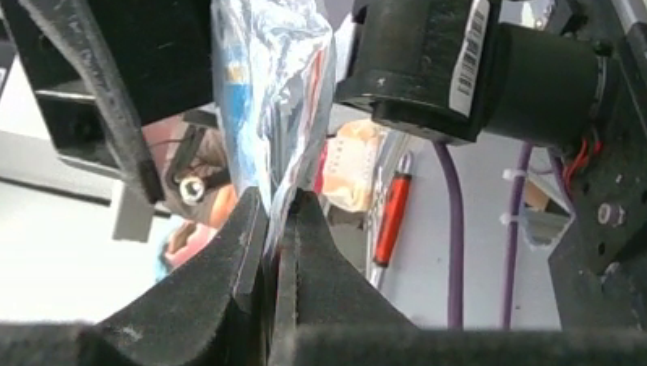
[request] Estimate the distance from the camera to point (302, 15). (in centimeters)
[reply] I'd estimate 15.4 centimeters.
[request] Checking: how far is point (206, 279) from my camera right now? (in centimeters)
[reply] Point (206, 279) sits about 9.3 centimeters away.
[request] Point (428, 101) is how far from the camera? (in centimeters)
[reply] That's 33.8 centimeters.
[request] How far is point (560, 146) from me, looking through this camera? (in centimeters)
[reply] The depth is 39.0 centimeters.
[request] Determine whether point (28, 245) is positioned farther from the camera than point (305, 242).
[reply] yep
[request] Looking at this photo, what's the depth of point (174, 86)? (in centimeters)
[reply] Its depth is about 24.5 centimeters.
